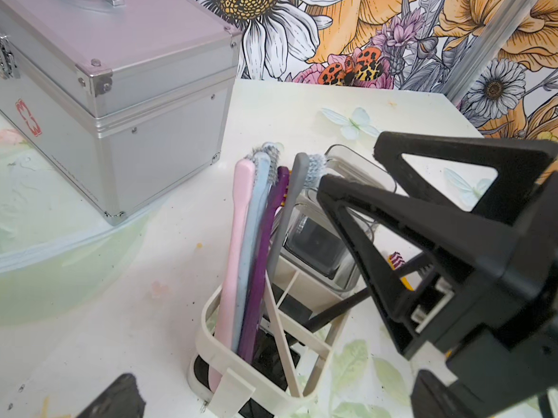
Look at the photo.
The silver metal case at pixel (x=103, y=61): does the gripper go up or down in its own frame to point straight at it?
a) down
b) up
b
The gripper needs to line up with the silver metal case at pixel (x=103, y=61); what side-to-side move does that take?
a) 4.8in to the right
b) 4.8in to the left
b
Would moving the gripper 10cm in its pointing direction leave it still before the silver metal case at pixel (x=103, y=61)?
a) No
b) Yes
b
